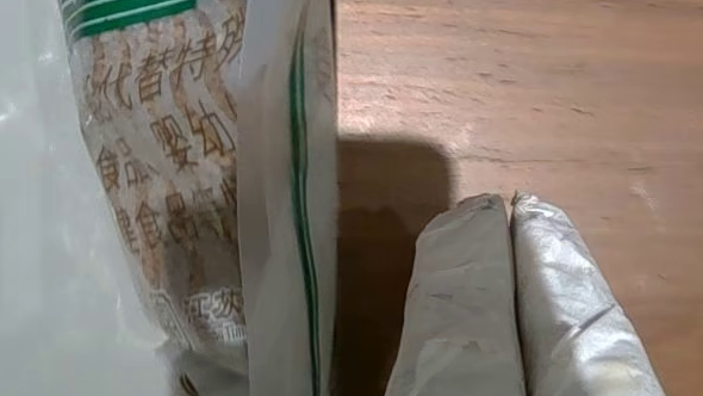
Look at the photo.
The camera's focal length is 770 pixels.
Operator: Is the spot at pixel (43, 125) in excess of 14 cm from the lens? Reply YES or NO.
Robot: YES
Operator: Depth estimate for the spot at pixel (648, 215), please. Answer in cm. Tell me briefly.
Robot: 15.6 cm or so.
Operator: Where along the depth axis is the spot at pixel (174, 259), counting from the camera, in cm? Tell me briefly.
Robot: Around 22.7 cm.
